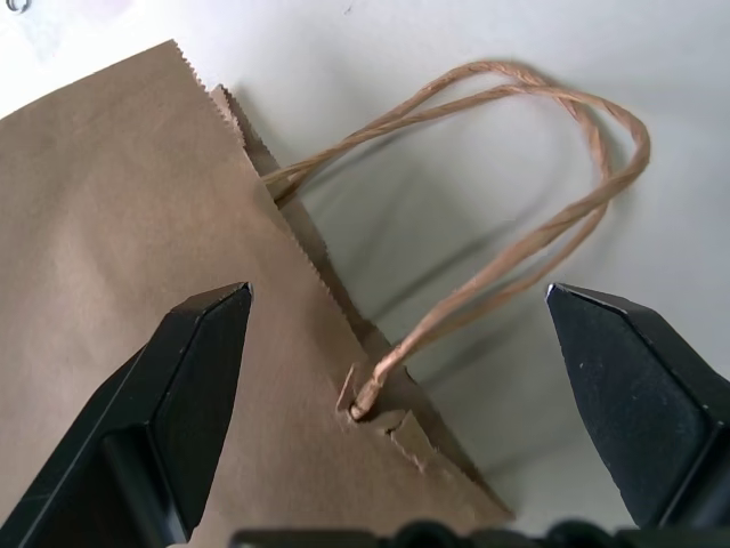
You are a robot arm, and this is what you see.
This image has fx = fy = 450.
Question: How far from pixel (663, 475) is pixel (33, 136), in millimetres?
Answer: around 173 mm

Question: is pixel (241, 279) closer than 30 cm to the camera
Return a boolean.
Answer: true

